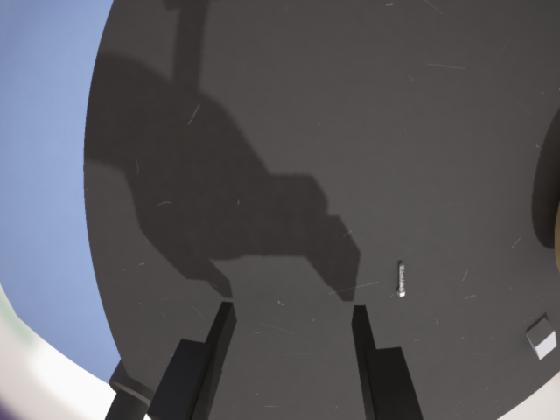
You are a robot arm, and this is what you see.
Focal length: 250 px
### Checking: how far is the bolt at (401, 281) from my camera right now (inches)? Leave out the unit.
5.4

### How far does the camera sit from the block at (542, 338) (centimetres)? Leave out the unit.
13.7

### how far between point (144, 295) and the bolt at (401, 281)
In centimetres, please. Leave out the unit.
18.5

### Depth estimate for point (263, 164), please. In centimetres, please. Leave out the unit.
12.0

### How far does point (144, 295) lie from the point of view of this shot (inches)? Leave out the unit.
6.8

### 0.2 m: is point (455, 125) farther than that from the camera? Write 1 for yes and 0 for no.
0

